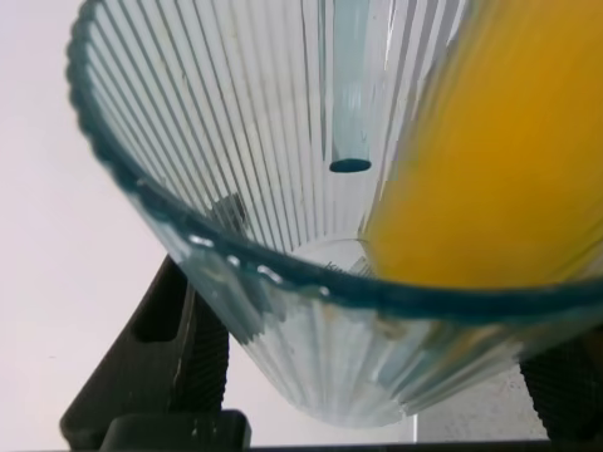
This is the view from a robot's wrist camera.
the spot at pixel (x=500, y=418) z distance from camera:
321 mm
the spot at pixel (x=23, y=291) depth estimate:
433 mm
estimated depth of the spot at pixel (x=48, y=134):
404 mm
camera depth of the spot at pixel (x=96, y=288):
431 mm
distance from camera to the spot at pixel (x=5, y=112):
402 mm
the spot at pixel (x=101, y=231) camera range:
420 mm
